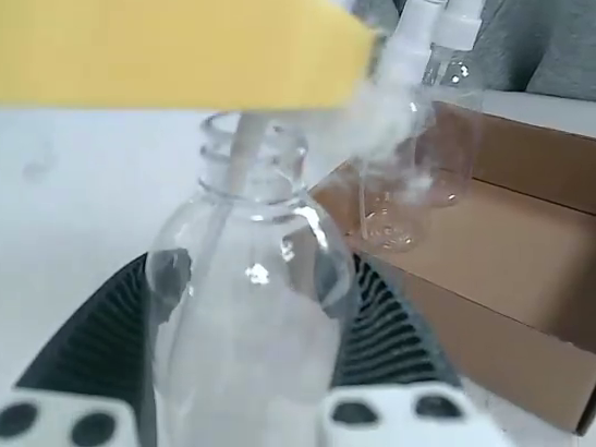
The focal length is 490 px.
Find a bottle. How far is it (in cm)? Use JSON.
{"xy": [251, 311], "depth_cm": 10.2}
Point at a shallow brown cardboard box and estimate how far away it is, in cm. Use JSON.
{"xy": [500, 277], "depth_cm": 28.0}
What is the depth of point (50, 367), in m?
0.081
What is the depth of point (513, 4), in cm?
41.3
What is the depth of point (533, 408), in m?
0.214
